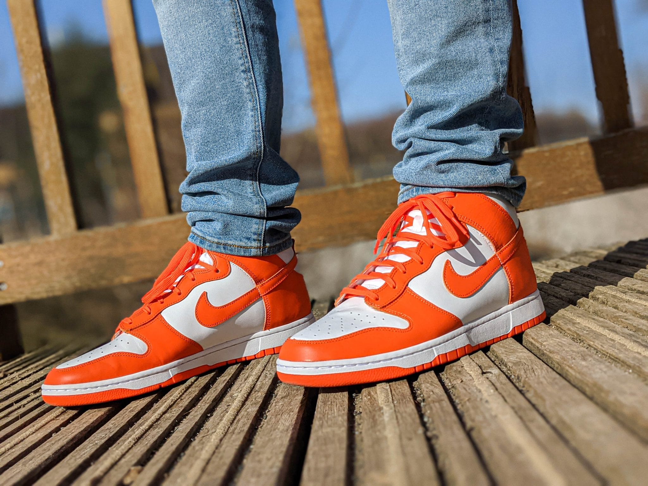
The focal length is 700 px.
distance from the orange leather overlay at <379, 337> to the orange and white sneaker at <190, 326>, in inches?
Best guess: 8.3 in.

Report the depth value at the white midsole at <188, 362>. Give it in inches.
Depth: 29.1 in.

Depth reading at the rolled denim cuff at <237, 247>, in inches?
Looks like 29.5 in.

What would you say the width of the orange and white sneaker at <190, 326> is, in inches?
It measures about 4.5 in.

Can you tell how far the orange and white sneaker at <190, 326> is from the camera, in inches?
The camera is 28.8 in from the orange and white sneaker at <190, 326>.

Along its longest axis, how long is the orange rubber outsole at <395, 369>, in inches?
around 9.7 in

